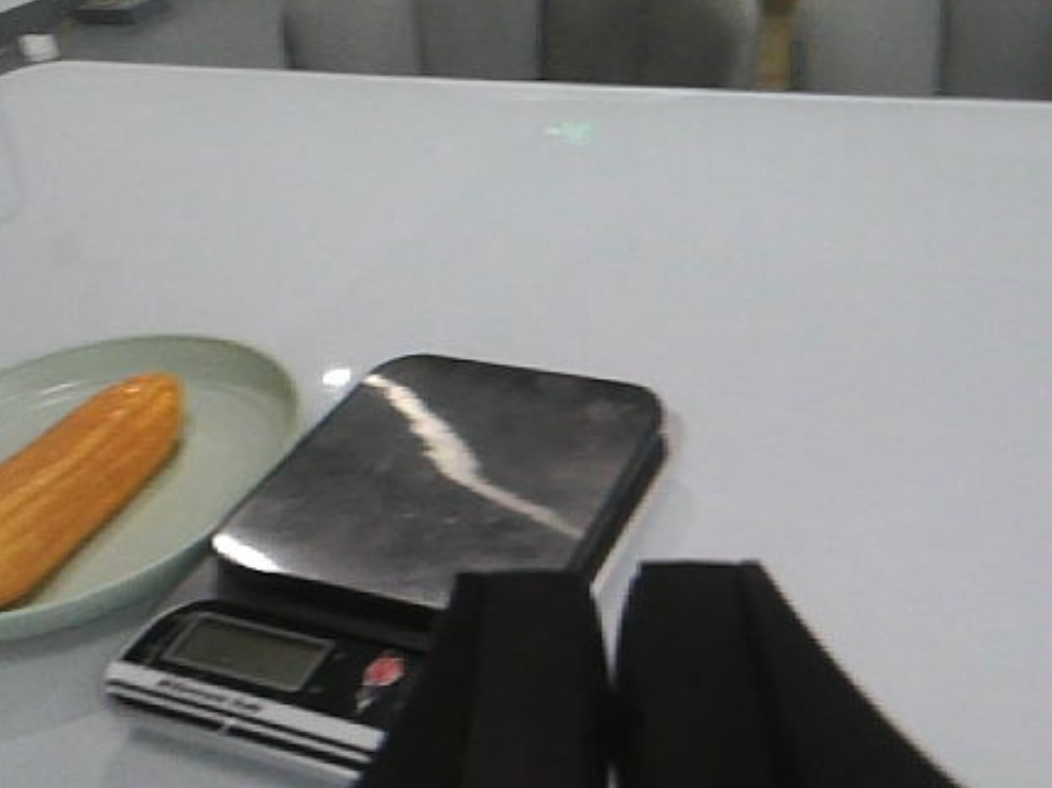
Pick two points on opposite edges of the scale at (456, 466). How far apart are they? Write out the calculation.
True span ~ 20.1 cm
Edge pixels: (205, 740), (583, 378)
Span in the image = sqrt((583 - 205)**2 + (740 - 378)**2) = 523 px
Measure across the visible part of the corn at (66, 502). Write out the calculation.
True span ~ 4.3 cm
Edge pixels: (22, 450), (92, 532)
Span in the image = sqrt((92 - 22)**2 + (532 - 450)**2) = 108 px
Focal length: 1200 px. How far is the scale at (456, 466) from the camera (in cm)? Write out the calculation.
Depth = focal length * true span / span in the image = 1200 * 20.1 / 523 = 46.1 cm
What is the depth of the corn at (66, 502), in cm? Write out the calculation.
Depth = focal length * true span / span in the image = 1200 * 4.3 / 108 = 47.8 cm
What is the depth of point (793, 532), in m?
0.466
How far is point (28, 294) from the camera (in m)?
0.715
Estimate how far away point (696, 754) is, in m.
0.083
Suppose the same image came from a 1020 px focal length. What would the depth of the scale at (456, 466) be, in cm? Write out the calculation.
Depth = focal length * true span / span in the image = 1020 * 20.1 / 523 = 39.2 cm
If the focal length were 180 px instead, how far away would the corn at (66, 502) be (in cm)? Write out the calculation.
Depth = focal length * true span / span in the image = 180 * 4.3 / 108 = 7.2 cm
